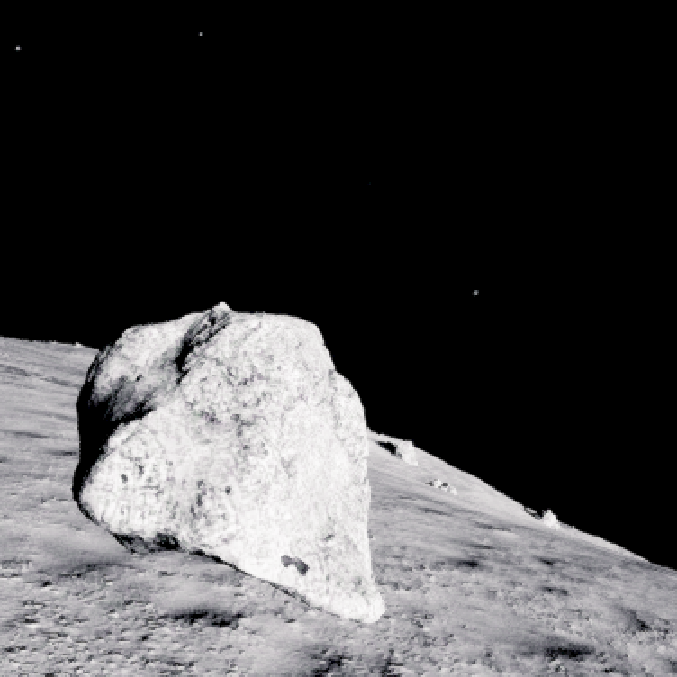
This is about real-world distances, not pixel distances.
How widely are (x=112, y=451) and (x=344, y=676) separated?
4.00m

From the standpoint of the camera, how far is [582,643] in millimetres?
6830

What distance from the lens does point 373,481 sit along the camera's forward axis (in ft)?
49.5

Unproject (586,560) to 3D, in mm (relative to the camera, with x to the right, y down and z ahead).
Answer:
(4789, 4443, 12445)

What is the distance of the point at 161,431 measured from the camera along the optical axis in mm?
1291

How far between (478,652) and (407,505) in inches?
280

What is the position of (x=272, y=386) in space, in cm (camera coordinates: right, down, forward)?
(-17, 12, 142)

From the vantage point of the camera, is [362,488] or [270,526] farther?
[362,488]

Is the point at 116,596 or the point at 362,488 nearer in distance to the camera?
the point at 362,488

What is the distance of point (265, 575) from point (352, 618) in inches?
8.8

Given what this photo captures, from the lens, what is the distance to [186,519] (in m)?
1.21

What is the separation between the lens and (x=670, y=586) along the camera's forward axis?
1242 centimetres

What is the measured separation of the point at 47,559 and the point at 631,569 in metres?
12.2

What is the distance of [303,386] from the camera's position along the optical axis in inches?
59.3

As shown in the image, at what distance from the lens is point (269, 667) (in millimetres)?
4216

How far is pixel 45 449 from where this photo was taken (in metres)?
8.27

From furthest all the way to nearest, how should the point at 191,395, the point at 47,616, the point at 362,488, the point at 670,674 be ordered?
the point at 670,674 > the point at 47,616 > the point at 362,488 > the point at 191,395

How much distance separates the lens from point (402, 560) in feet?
26.4

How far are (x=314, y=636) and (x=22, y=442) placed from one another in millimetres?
5745

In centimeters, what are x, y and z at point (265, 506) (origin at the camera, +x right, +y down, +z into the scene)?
(-17, 37, 127)

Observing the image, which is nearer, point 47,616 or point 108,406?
point 108,406

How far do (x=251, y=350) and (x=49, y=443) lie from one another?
8601mm

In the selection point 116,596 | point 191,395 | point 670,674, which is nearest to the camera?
point 191,395
